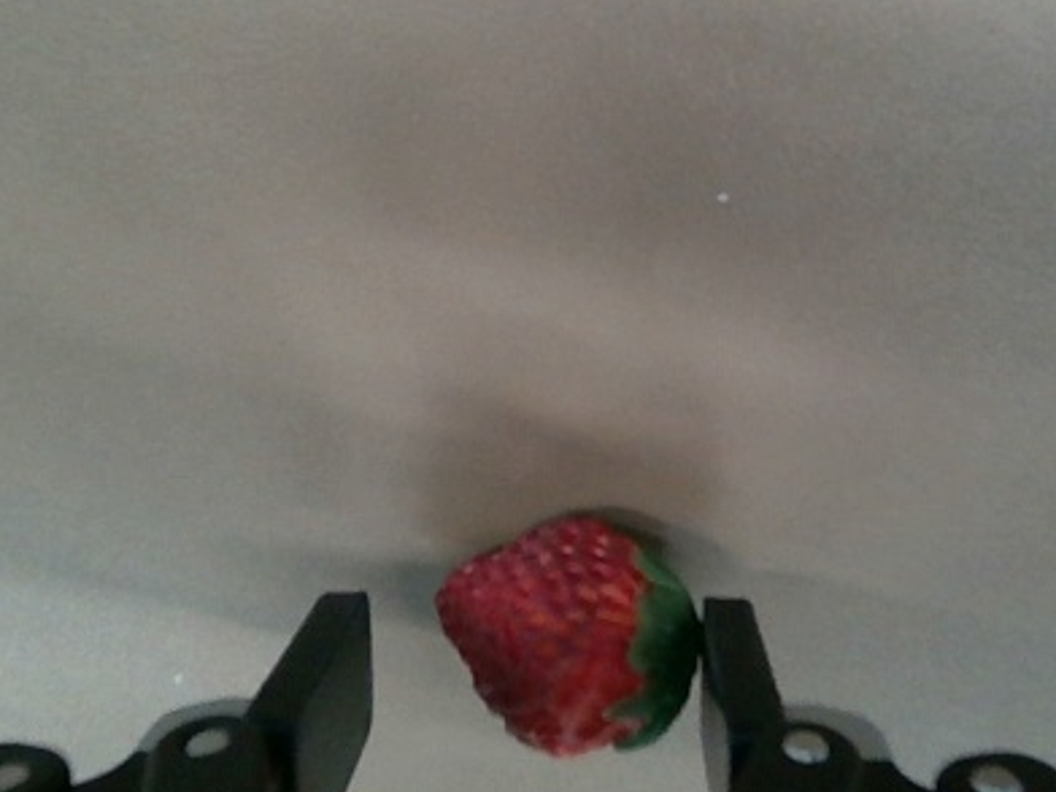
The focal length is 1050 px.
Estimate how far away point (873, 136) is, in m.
0.136
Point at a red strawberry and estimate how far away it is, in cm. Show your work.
Position in the image: (568, 620)
Edges: (525, 532), (634, 743)
Apparent size = sqrt((634 - 525)^2 + (743 - 532)^2) = 237 px
Physical size ≈ 3.3 cm
Depth = focal length * physical size / apparent size = 1050 * 3.3 / 237 = 14.6 cm
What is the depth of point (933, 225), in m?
0.141
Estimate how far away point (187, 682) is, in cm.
17.8
